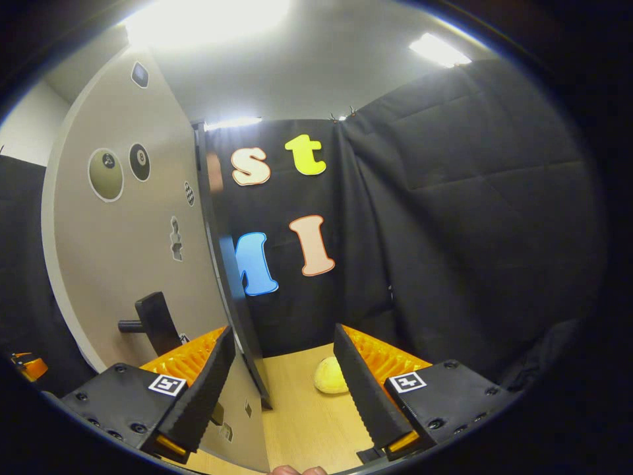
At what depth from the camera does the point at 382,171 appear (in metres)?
0.95

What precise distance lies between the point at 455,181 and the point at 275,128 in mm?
950

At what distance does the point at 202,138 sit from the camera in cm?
35.4

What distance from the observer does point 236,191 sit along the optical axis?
2.887 feet

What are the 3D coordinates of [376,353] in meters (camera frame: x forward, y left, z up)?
(0.101, -0.038, -0.074)

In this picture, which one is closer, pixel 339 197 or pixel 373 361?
pixel 373 361

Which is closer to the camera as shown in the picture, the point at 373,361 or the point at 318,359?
the point at 373,361

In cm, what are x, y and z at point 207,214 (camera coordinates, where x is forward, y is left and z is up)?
(35.0, 20.1, 5.1)

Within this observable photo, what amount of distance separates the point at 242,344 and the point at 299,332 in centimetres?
59.9

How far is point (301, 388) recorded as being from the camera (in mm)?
568

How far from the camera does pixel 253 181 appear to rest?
91.8cm

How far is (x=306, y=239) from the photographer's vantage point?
96.8 centimetres

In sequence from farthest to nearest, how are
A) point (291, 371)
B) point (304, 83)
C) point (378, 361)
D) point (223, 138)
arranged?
point (304, 83), point (223, 138), point (291, 371), point (378, 361)

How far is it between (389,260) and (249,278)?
64.8 cm

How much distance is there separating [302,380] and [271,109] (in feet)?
5.55

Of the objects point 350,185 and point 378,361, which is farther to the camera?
point 350,185

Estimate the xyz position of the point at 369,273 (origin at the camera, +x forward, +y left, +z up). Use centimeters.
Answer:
(99.9, -26.5, -19.7)

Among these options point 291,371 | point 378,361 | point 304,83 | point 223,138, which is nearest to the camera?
point 378,361

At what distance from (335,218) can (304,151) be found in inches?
17.35

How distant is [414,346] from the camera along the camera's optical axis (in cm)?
80.7

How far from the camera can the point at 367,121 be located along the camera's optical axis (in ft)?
3.19

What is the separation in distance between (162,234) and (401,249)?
915 millimetres

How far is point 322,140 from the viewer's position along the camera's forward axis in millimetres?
1095
